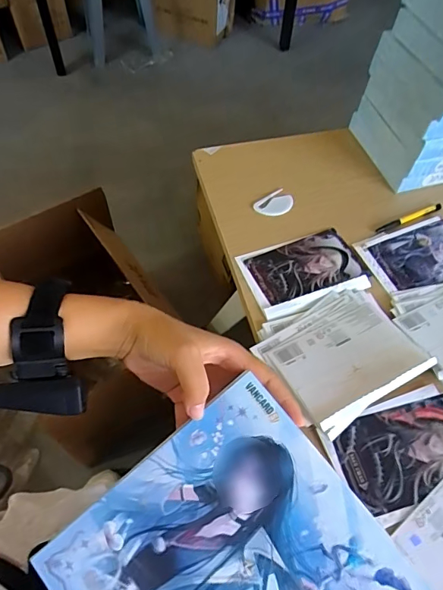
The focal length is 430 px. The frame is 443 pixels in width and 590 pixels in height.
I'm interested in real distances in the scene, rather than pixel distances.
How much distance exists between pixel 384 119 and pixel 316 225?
244mm

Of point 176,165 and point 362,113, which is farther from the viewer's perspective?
point 176,165

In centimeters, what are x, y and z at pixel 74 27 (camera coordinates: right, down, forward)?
(-79.8, -145.3, 233.7)

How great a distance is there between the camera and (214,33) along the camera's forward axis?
2397 mm

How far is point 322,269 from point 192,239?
1028 millimetres

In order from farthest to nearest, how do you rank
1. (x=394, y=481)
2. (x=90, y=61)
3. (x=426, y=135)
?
1. (x=90, y=61)
2. (x=426, y=135)
3. (x=394, y=481)

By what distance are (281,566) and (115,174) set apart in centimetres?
202.5

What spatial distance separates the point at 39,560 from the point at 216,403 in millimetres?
152

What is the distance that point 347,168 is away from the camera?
800 millimetres

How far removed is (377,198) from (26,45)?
234.3 centimetres

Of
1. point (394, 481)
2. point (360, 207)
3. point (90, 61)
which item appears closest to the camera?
point (394, 481)

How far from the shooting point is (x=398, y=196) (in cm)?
77.8

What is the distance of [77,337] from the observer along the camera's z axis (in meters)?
0.317

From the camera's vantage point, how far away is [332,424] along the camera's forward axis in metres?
0.511

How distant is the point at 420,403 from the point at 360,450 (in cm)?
10.7

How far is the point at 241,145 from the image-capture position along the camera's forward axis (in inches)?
32.17

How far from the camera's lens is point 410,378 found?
536 mm

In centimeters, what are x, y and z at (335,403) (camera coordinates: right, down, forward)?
(14.0, 13.2, 52.6)

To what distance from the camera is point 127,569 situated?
278mm

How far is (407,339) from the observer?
0.576m

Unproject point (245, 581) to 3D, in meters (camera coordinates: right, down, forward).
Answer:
(0.015, 0.182, 0.274)

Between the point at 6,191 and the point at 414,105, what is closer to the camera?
the point at 414,105
